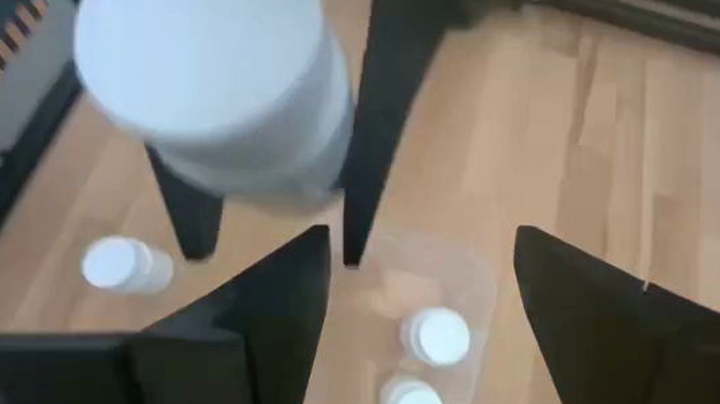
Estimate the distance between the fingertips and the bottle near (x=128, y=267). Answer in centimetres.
~27.6cm
